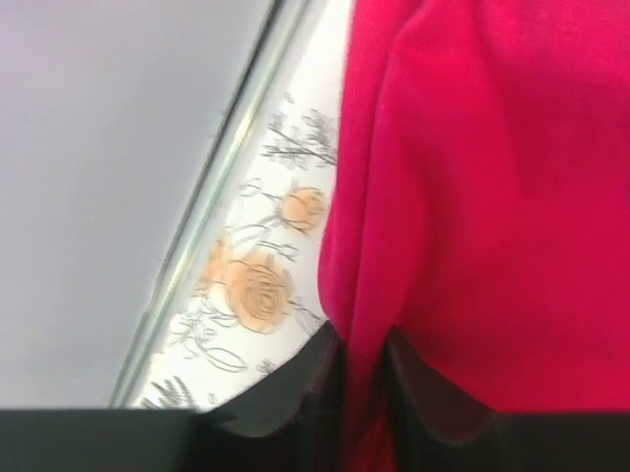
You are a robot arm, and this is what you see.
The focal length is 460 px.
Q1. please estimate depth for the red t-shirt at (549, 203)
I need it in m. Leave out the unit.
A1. 0.140

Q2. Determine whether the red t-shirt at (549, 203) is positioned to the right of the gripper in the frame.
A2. yes

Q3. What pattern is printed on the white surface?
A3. Flowers and leaves

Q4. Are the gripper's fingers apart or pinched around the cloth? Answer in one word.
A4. Pinched

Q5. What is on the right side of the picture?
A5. A piece of red fabric

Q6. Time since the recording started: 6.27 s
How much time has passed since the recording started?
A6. 6.27 seconds have passed since the recording started.

